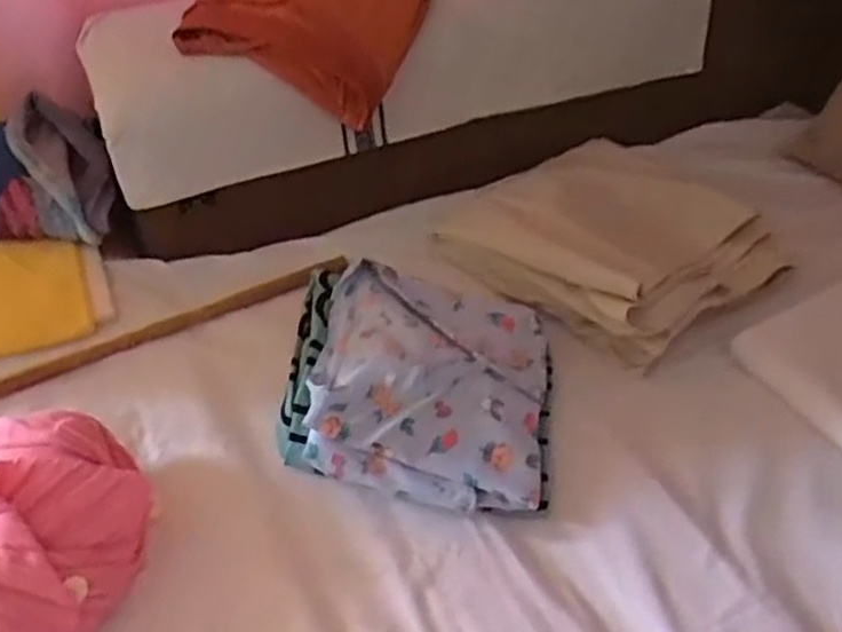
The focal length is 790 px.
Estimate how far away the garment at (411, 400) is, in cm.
67.0
